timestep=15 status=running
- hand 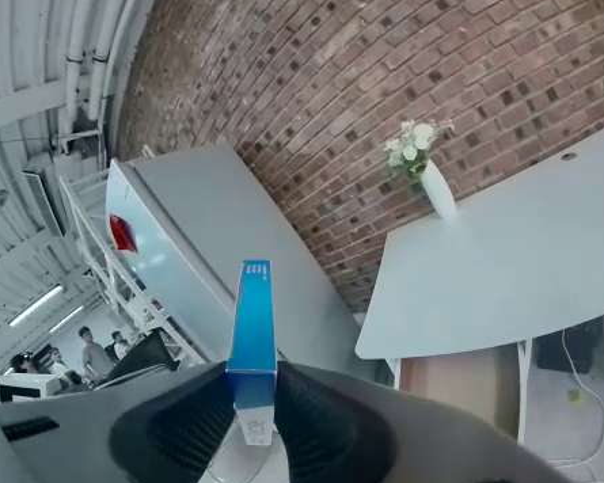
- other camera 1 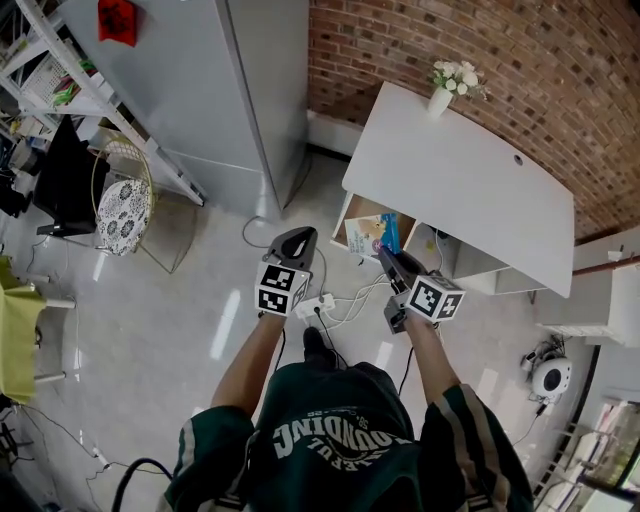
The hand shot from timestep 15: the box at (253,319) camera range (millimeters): 102
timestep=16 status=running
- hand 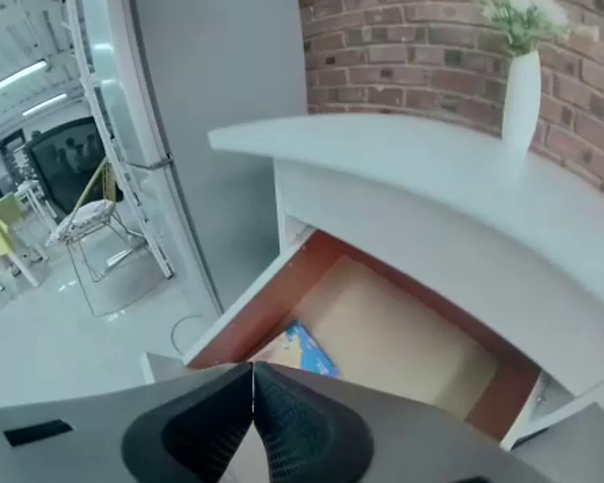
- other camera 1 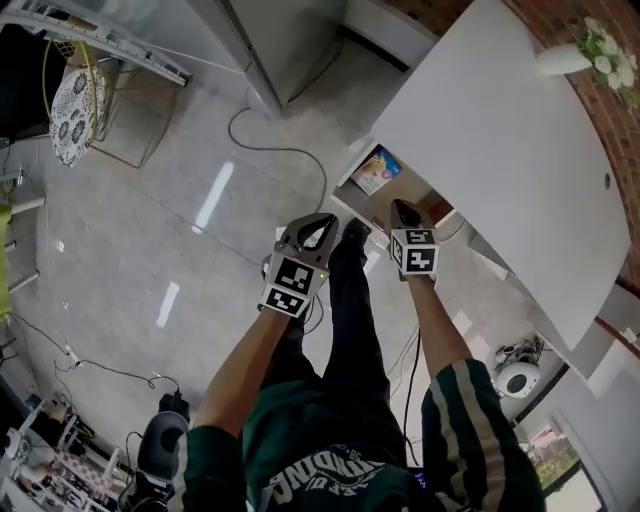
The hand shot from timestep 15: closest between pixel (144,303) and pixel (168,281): pixel (168,281)
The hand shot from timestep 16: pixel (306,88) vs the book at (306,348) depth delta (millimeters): 372
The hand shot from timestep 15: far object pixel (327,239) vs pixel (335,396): pixel (327,239)
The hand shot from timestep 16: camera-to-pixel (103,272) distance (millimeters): 1052
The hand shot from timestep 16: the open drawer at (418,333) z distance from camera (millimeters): 243
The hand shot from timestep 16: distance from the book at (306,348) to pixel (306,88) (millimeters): 757
